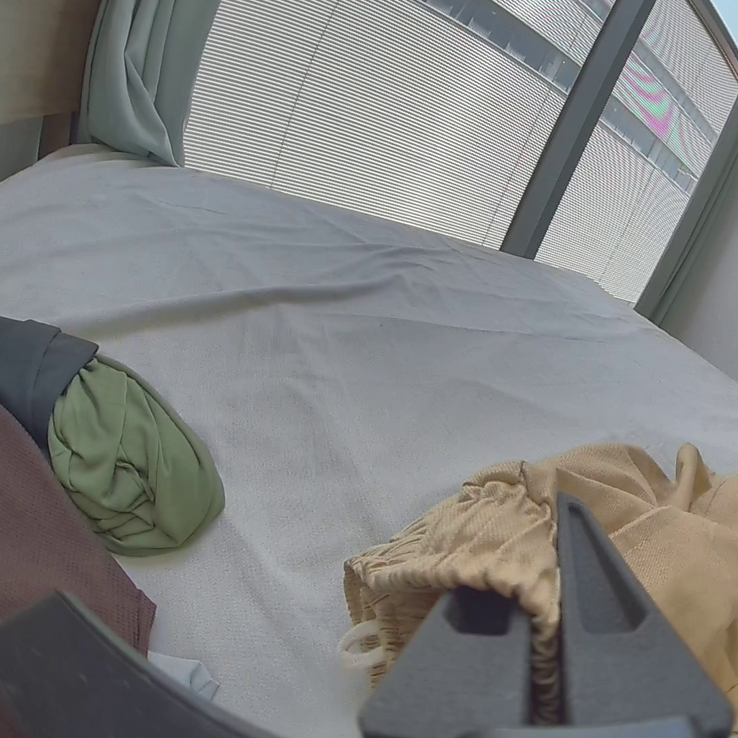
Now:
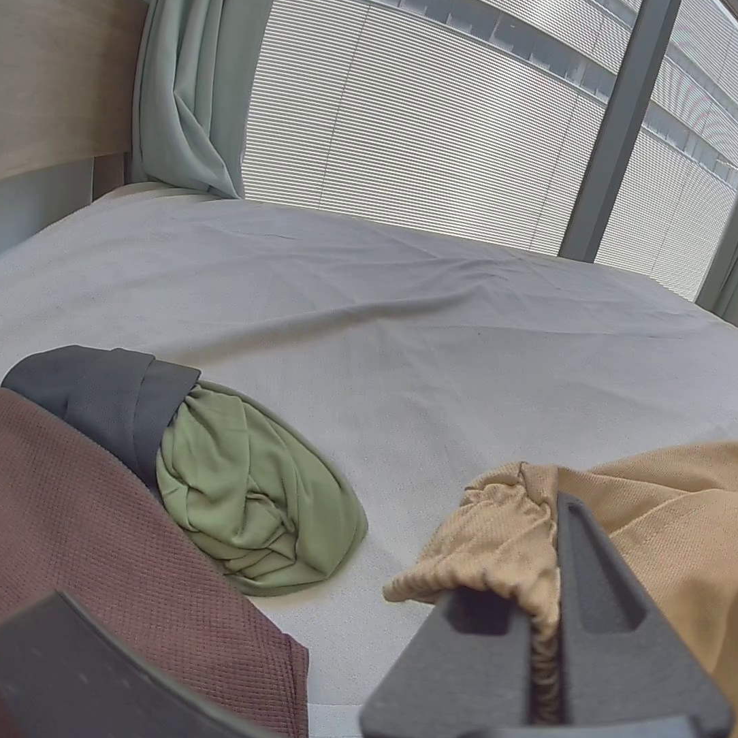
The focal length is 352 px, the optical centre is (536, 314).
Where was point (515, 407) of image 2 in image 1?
[398, 401]
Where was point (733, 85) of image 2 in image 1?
[701, 97]
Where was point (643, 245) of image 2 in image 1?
[594, 245]
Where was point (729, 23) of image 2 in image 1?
[699, 36]
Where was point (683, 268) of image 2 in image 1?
[627, 271]
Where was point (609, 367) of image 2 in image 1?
[513, 368]
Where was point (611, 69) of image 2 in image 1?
[580, 66]
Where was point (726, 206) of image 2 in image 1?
[676, 214]
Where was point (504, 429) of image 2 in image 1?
[380, 422]
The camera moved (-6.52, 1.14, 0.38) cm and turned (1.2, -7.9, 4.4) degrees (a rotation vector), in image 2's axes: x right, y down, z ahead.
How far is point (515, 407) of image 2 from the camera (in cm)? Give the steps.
In image 1: (398, 401)
Lens distortion: too large to triangulate
Depth by eye ≈ 35.4 cm
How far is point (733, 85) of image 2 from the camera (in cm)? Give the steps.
In image 1: (701, 97)
Lens distortion: too large to triangulate
Depth by eye ≈ 154.8 cm
